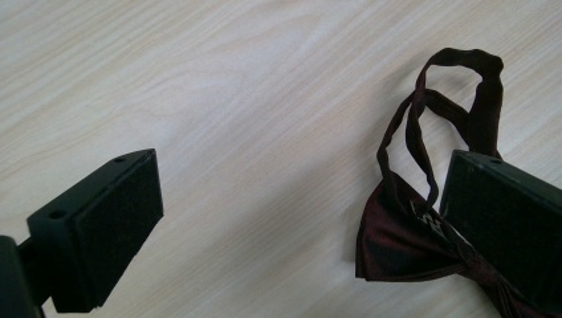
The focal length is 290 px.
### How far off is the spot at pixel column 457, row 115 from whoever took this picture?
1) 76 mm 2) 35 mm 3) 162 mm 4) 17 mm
3) 162 mm

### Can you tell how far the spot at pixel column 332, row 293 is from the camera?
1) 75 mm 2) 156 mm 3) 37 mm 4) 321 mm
2) 156 mm

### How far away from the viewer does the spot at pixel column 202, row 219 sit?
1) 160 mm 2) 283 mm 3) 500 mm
1) 160 mm

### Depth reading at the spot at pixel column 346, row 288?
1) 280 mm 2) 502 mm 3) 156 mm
3) 156 mm

